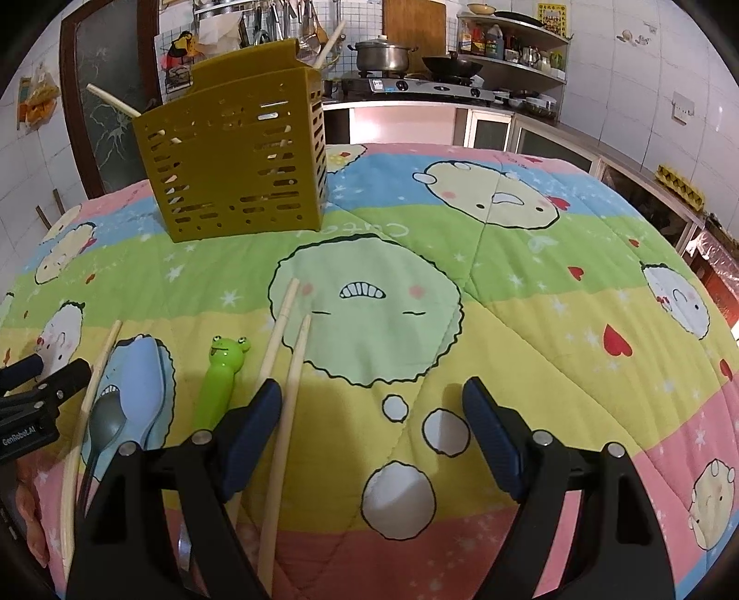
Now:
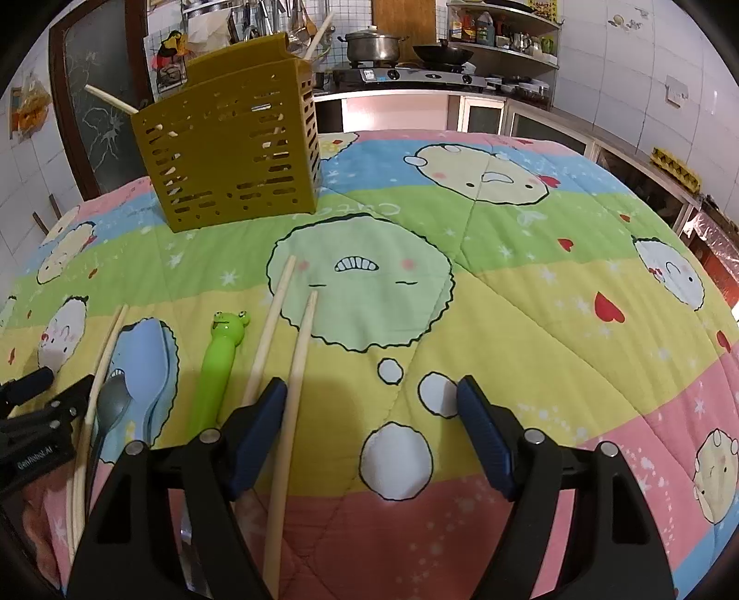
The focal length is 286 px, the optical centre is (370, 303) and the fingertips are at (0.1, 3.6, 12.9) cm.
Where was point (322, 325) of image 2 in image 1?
[326, 357]
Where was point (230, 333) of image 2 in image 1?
[229, 360]
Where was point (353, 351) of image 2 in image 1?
[357, 385]
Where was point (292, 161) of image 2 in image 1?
[298, 176]
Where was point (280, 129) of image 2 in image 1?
[287, 141]
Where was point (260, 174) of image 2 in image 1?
[264, 187]
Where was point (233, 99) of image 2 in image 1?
[239, 107]
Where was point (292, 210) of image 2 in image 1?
[296, 226]
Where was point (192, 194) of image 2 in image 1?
[193, 204]
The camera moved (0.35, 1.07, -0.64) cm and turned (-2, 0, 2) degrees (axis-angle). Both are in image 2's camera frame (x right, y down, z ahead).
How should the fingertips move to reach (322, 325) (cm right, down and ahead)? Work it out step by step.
Same point in image 1: (326, 357)
Lens distortion: small
With the camera's turn undone = (326, 357) rotated by (2, 0, -2) degrees = (328, 348)
Parallax in y = 348 - 325 = 23 px
Pixels from centre = 348 - 303 = 45 px
Depth = (focal length × move down - pixels from centre × move ahead) / parallax = (286 × 1.07 - 45 × (-0.64)) / 23 = (306.02 - (-28.8)) / 23 = 334.82 / 23 = 14.6 cm
Right of the camera = (x - centre x) × depth / focal length = (322 - 370) × 14.6 / 286 = -2.5 cm
Down from the camera = (y - centre y) × depth / focal length = (325 - 303) × 14.6 / 286 = 1.1 cm
Offset = (right, down, depth) - fingertips = (-2.5, 1.1, 14.6) - (0.1, 3.6, 12.9) = (-2.6, -2.5, 1.7) cm
Is that point where the fingertips would close? no
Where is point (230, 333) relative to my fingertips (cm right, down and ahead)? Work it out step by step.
Same point in image 1: (229, 360)
Lens distortion: too large to triangulate
Depth by eye ≈ 13.4 cm
Right of the camera ≈ -7.2 cm
Down from the camera ≈ 1.5 cm
Offset = (right, down, depth) - fingertips = (-7.2, 1.5, 13.4) - (0.1, 3.6, 12.9) = (-7.3, -2.1, 0.5) cm
Is that point where the fingertips would close? no
